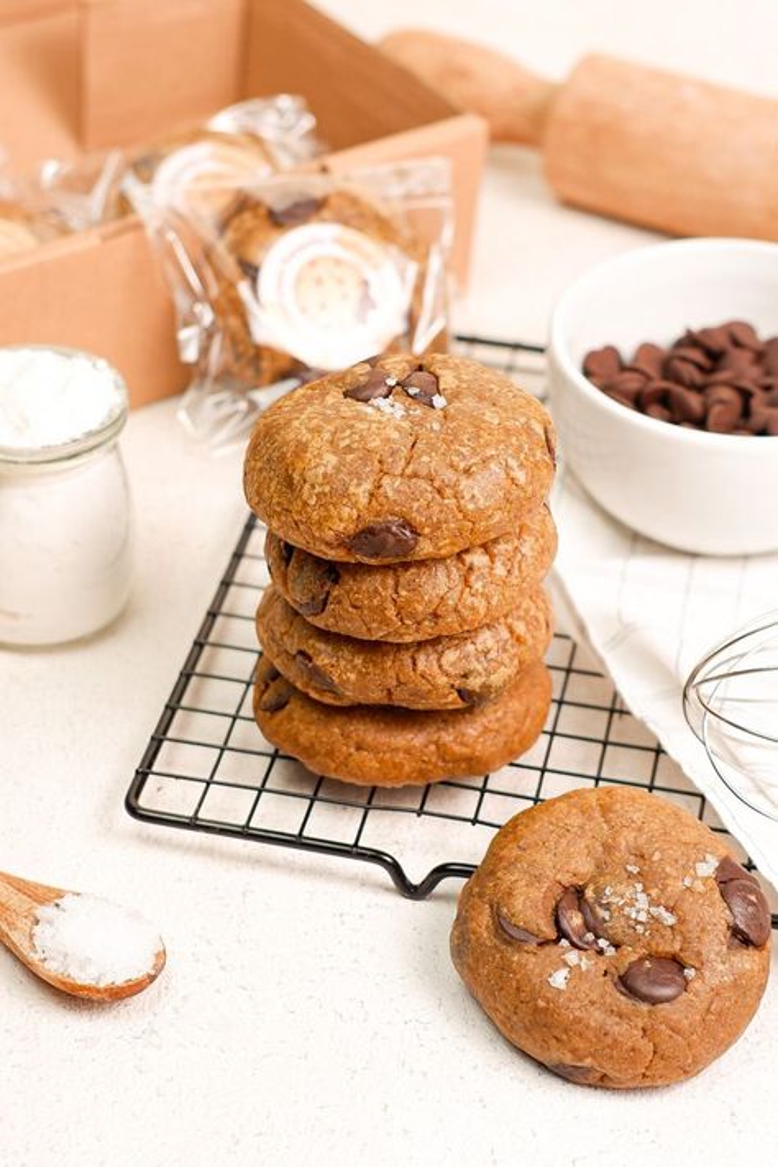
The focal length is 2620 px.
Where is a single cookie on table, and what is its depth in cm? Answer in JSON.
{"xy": [613, 938], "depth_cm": 64.6}
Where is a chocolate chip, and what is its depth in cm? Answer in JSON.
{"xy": [744, 903], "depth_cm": 65.3}
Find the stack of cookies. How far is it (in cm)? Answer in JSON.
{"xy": [402, 572], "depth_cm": 66.7}
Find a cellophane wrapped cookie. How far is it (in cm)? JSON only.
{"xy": [301, 279], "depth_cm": 85.2}
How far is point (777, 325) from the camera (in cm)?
84.5
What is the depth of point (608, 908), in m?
0.65
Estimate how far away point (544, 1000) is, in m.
0.64
